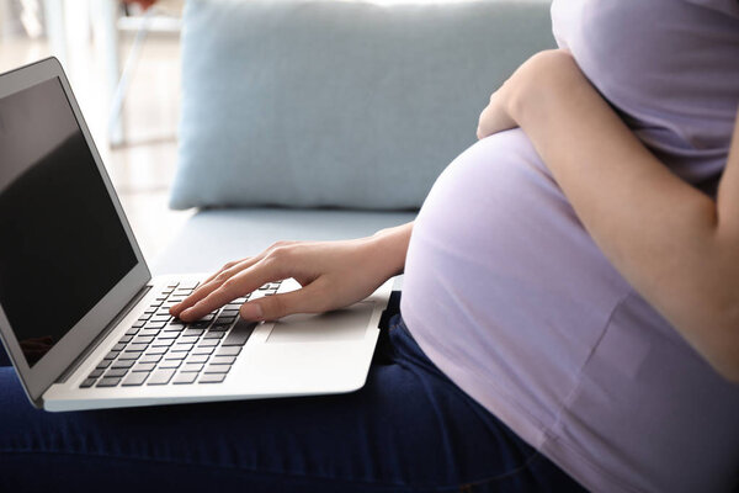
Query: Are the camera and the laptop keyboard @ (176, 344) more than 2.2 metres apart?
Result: No.
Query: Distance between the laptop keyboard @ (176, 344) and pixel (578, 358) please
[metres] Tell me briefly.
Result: 0.313 metres
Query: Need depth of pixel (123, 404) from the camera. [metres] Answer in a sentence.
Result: I'd estimate 0.968 metres.
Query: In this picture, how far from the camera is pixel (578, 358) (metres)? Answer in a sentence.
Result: Its depth is about 0.934 metres.
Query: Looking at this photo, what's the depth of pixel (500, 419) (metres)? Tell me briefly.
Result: Estimated at 0.961 metres.
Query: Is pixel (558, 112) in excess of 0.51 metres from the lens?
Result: Yes.
